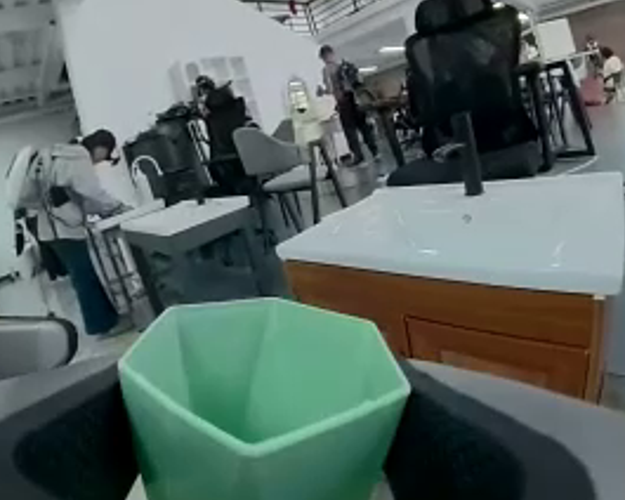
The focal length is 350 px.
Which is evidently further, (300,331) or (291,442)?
(300,331)

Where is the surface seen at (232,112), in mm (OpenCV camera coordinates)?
(-537, -931, 2250)

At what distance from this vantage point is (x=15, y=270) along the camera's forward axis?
454.1 cm

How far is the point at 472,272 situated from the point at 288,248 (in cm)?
38.3

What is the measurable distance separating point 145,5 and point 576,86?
13.319 ft

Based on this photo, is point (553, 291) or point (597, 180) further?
point (597, 180)

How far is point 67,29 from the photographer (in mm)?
2237

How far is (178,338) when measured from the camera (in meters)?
0.100

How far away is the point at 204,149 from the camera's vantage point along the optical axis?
2669 millimetres

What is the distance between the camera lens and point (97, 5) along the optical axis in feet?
8.140

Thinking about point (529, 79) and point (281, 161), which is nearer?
point (529, 79)

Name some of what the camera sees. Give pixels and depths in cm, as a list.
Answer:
- green faceted cup [258,487]: 6.2 cm

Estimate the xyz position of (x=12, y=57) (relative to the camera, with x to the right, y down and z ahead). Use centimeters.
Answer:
(-359.9, -220.4, 299.7)

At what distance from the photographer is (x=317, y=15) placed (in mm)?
6601

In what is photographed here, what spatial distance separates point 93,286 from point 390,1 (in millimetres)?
6331

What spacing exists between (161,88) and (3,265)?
399.6 cm

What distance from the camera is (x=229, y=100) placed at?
7.317 feet

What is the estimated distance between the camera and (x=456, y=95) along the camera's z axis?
4.485 feet
